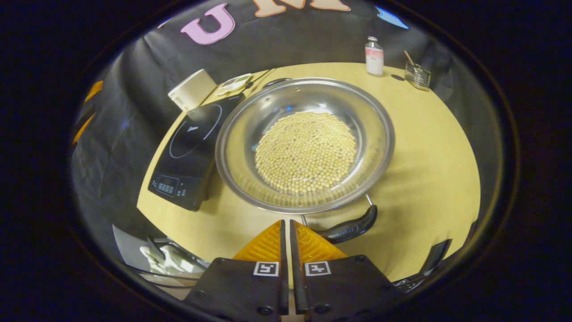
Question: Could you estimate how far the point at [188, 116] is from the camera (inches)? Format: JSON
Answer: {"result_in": 14.8}

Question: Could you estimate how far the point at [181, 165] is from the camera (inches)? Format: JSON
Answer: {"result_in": 10.3}

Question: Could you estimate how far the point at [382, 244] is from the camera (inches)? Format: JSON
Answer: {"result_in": 5.7}

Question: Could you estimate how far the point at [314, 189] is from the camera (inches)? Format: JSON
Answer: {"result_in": 8.5}

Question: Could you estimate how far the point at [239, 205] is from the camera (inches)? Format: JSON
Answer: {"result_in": 9.7}

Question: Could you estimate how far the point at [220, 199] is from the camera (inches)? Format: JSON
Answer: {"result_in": 10.3}

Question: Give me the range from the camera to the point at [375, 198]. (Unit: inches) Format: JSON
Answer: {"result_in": 7.3}

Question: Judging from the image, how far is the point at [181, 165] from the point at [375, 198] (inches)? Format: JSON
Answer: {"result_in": 15.3}

